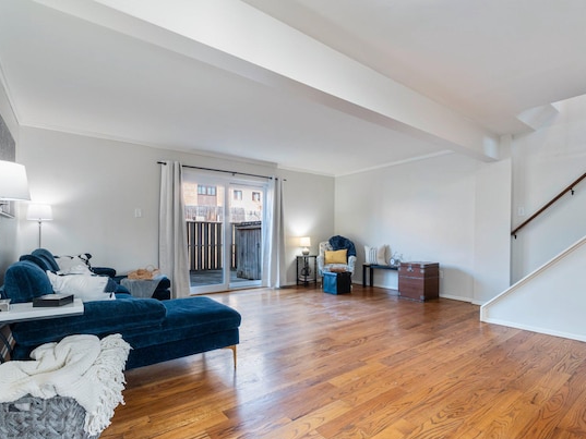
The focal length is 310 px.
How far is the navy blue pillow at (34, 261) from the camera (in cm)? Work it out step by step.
Edges: (20, 256), (52, 269)
Physical size ~ 31.7 cm
Size in pixels = sqrt((52 - 20)**2 + (269 - 256)**2) = 35 px
Distance = focal length * physical size / size in pixels = 310 * 31.7 / 35 = 280.8 cm
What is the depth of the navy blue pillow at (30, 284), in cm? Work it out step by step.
Edges: (0, 289), (53, 289)
Physical size ~ 32.7 cm
Size in pixels = 53 - 0 = 53 px
Distance = focal length * physical size / size in pixels = 310 * 32.7 / 53 = 191.3 cm
